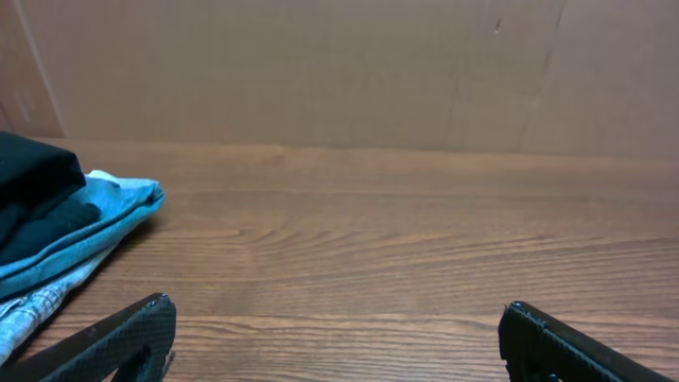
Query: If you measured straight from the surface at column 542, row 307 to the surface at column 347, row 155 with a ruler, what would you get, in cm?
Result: 36.0
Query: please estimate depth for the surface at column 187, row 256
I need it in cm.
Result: 35.0
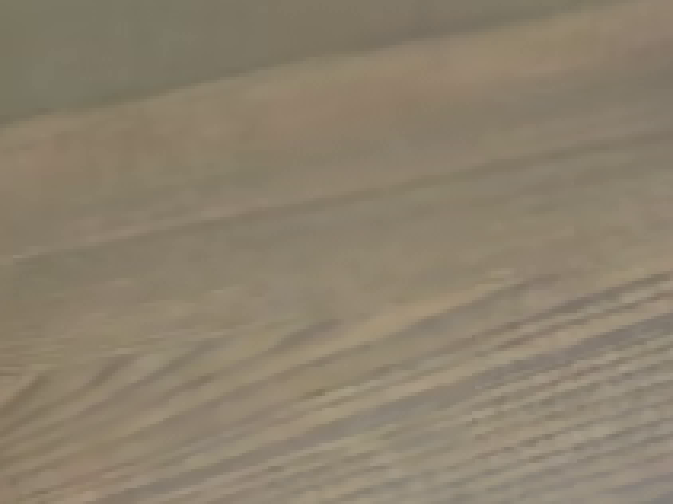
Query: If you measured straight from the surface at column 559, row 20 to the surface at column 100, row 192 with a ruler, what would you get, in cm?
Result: 29.6
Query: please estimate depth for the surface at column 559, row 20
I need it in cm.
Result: 64.5
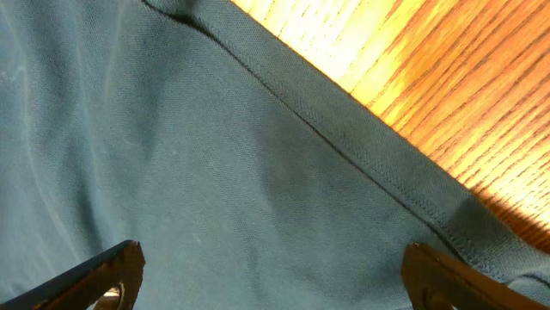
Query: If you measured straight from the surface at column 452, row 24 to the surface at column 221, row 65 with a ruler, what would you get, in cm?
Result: 11.3
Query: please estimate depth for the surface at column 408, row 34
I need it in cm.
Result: 12.4
